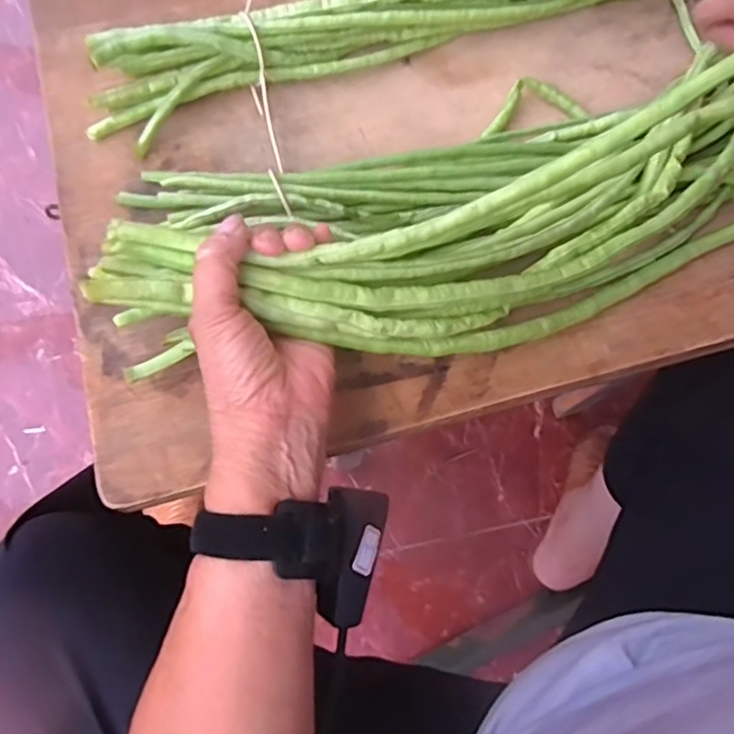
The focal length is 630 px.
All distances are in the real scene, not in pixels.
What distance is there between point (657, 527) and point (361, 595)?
1.121 feet

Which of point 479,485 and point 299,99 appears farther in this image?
point 479,485

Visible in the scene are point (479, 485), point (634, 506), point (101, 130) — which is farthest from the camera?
point (479, 485)

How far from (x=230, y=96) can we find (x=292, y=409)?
27.6 centimetres

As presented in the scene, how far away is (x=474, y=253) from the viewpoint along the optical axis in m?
0.357

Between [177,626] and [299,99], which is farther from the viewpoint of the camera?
[299,99]

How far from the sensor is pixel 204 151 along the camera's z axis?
444mm

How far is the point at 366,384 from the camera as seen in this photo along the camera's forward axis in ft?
1.307

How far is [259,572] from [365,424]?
11.7 centimetres

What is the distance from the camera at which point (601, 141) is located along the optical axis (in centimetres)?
30.5

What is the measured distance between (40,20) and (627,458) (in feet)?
2.082

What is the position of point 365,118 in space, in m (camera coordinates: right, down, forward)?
(-0.002, -0.189, 0.467)

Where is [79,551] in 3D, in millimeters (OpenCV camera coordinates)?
(-172, 108, 383)

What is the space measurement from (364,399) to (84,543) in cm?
19.1

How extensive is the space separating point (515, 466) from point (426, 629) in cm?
23.5

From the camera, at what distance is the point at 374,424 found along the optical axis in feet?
1.283

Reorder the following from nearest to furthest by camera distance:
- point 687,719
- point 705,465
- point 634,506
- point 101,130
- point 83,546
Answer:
point 687,719
point 83,546
point 101,130
point 705,465
point 634,506

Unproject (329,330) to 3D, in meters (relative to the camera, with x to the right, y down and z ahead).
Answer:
(-0.021, -0.021, 0.344)

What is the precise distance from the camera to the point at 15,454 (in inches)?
32.35

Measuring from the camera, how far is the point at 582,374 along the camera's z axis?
16.16 inches

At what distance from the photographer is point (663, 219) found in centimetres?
40.6

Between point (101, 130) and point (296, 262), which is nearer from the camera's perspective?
point (296, 262)

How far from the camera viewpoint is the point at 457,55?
49.0 cm
